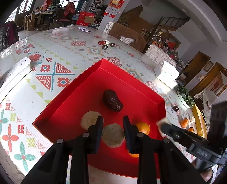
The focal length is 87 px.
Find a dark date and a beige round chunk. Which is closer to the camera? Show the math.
Dark date: at (112, 102), depth ≈ 17.0 cm
Beige round chunk: at (112, 135), depth ≈ 10.7 cm
Comparison: 10.7 < 17.0
Closer to the camera: beige round chunk
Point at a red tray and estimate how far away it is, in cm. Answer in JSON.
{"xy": [88, 84], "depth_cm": 19.9}
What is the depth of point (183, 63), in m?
2.79
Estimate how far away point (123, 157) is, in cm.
13.1
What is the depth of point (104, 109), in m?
0.18
